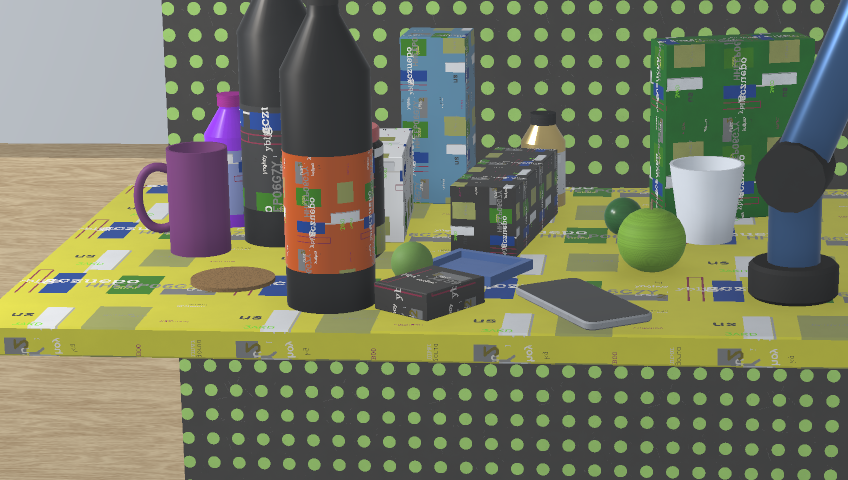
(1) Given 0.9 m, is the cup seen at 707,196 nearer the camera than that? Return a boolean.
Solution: False
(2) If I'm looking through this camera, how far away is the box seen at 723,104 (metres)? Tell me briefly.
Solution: Roughly 2.3 m from the viewpoint.
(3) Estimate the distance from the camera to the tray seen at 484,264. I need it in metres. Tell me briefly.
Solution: 2.2 m.
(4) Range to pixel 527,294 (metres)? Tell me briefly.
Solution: Around 2.0 m.
